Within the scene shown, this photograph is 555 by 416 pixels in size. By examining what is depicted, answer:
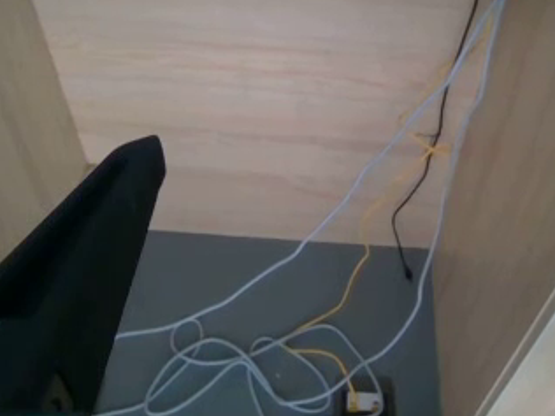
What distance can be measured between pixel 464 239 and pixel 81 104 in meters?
0.725

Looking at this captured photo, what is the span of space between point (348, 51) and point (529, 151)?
0.369 metres

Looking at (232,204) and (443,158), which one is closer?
(443,158)

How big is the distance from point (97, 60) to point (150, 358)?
0.564 metres

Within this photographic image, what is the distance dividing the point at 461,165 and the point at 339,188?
26.4 centimetres

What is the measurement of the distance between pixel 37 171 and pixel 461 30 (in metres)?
0.731

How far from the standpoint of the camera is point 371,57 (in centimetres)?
95.3

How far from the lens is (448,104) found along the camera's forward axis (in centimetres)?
98.9

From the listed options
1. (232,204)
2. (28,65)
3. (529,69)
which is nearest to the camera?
(529,69)

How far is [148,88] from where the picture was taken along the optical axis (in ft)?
3.483

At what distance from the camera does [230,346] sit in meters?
1.185

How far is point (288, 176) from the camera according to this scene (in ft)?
3.888

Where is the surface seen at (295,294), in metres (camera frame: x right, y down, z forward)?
(0.042, 0.180, 1.243)

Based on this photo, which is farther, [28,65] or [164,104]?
[164,104]

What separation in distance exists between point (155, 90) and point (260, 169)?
0.831ft

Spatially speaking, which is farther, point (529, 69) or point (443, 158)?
point (443, 158)

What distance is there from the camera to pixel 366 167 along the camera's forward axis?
1143mm

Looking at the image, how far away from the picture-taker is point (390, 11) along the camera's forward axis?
0.886 meters

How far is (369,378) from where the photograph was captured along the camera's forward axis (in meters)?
1.135

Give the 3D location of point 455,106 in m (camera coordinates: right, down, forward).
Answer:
(0.310, -0.175, 0.989)

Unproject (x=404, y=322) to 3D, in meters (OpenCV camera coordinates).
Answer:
(0.261, 0.234, 1.195)

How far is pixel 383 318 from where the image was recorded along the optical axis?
119.9 cm

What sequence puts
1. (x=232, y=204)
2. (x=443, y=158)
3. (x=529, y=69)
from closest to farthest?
(x=529, y=69) < (x=443, y=158) < (x=232, y=204)
